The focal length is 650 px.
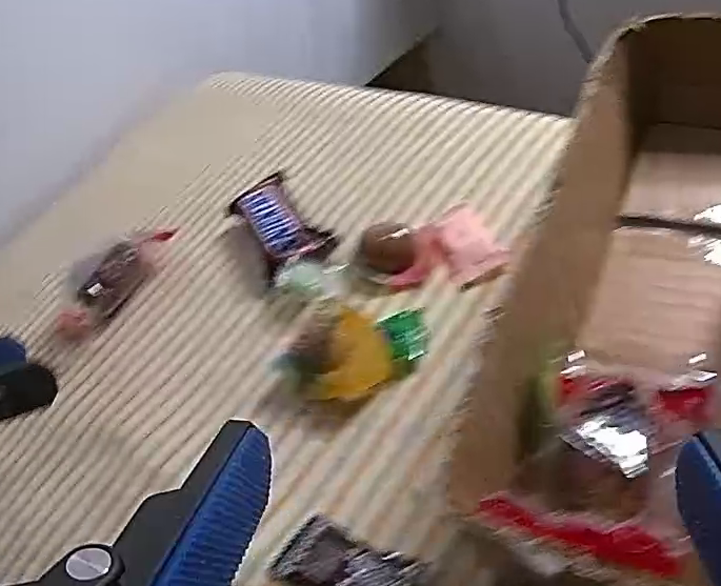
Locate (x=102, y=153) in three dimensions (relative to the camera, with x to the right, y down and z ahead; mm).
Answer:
(-219, -113, 506)

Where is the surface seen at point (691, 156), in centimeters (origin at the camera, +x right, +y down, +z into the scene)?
(15.7, -6.6, 27.8)

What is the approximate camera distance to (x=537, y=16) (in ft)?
2.05

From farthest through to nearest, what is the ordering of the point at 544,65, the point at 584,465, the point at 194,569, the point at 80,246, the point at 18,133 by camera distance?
the point at 544,65 > the point at 18,133 > the point at 80,246 > the point at 584,465 > the point at 194,569

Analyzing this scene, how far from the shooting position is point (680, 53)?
273 mm

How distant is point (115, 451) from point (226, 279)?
107 millimetres

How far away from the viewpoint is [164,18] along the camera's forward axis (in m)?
0.50

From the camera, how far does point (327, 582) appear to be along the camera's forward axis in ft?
0.65

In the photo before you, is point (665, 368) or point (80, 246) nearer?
point (665, 368)

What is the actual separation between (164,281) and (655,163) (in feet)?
0.86

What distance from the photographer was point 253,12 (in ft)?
1.85

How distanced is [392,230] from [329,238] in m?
0.03

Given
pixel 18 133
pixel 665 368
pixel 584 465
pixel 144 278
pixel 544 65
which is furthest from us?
pixel 544 65

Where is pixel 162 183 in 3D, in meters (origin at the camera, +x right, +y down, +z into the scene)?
(-0.135, -0.072, 0.420)

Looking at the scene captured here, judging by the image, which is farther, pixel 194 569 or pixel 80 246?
pixel 80 246

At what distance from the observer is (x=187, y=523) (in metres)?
0.09

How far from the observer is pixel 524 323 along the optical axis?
193mm

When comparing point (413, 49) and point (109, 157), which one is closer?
point (109, 157)

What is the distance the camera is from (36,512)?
0.26 meters

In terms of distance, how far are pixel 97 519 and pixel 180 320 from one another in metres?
0.11

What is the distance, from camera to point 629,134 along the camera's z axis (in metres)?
0.28

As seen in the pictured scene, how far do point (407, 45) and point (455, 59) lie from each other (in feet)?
0.21

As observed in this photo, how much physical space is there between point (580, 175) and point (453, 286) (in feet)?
0.25
